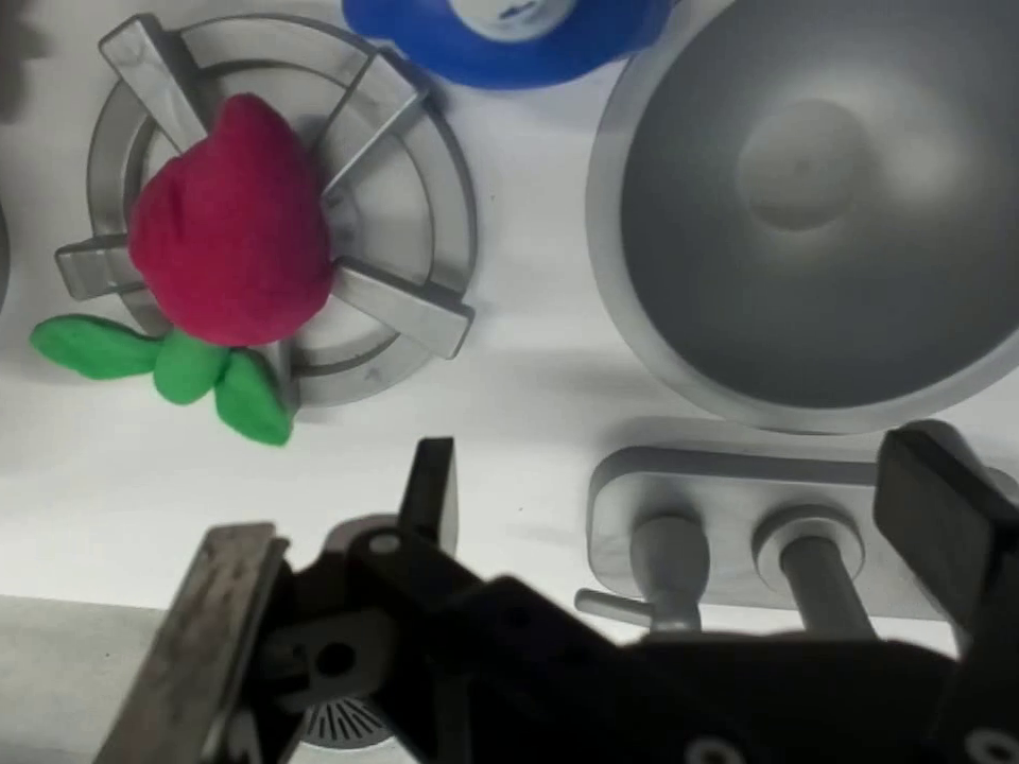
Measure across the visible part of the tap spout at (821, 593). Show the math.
Actual size ~ 1.9 cm
Edge pixels: (796, 604), (851, 581)
Size in the image = sqrt((851 - 796)**2 + (604 - 581)**2) = 60 px
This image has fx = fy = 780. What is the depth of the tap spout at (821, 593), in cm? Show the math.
Distance = focal length * actual size / size in the image = 780 * 1.9 / 60 = 24.7 cm
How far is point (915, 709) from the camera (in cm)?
8.4
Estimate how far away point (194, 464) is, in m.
0.314
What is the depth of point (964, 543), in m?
0.131
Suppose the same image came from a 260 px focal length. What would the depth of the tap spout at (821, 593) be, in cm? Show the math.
Distance = focal length * actual size / size in the image = 260 * 1.9 / 60 = 8.2 cm
